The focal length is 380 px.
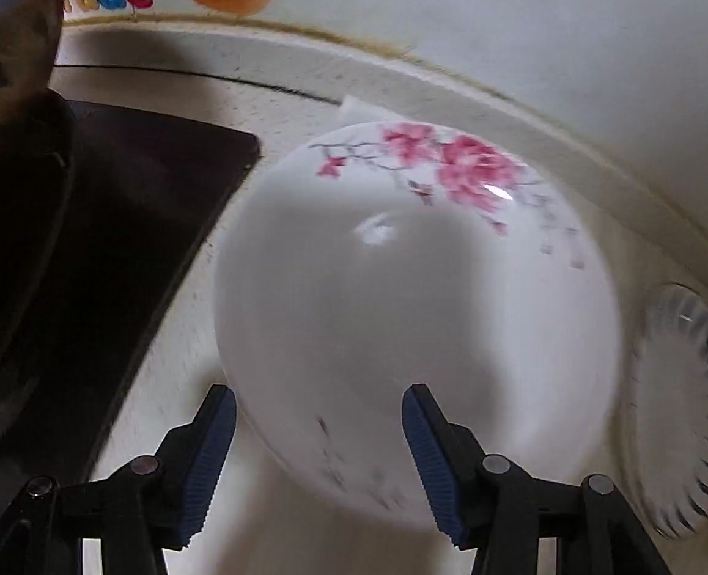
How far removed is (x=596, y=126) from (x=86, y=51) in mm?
456

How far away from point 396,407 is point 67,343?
18.2 centimetres

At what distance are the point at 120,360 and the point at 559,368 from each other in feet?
0.801

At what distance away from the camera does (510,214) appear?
8.97 inches

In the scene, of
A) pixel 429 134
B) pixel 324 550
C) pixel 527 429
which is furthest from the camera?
pixel 429 134

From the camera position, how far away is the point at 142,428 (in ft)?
0.514

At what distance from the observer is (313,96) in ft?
0.850

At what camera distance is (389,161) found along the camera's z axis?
0.728 ft

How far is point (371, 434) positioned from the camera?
0.173 metres

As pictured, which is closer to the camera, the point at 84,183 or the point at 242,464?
the point at 242,464

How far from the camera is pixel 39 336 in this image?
0.510 ft

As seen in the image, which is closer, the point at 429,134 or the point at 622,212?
the point at 429,134

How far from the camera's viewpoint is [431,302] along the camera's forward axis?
206 millimetres

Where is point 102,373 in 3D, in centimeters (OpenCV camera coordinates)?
(-13.1, 4.6, 16.0)

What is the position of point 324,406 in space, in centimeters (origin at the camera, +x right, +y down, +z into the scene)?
(-1.4, 5.8, 17.5)

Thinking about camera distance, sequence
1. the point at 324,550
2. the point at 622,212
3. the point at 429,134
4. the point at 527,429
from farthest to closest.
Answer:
the point at 622,212 > the point at 429,134 > the point at 527,429 > the point at 324,550

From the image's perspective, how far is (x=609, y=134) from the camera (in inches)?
8.21

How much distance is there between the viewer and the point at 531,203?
218 millimetres

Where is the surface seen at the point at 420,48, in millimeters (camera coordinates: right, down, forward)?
(49, -159, 211)

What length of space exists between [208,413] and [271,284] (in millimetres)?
104

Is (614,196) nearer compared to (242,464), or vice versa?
(242,464)

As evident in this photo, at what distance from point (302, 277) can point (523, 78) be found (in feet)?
0.645

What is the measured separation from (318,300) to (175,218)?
0.328 feet
